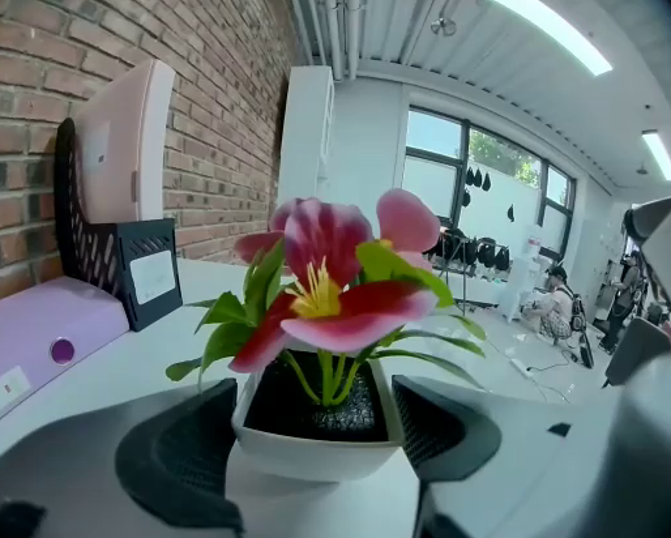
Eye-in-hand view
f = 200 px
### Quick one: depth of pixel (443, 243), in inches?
78.7

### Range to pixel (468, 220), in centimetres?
252.2

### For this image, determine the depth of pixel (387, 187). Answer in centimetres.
224.0

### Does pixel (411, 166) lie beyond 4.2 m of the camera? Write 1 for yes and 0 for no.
0

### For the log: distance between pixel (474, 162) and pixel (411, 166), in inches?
39.3

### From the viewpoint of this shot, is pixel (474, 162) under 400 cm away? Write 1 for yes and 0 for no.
1

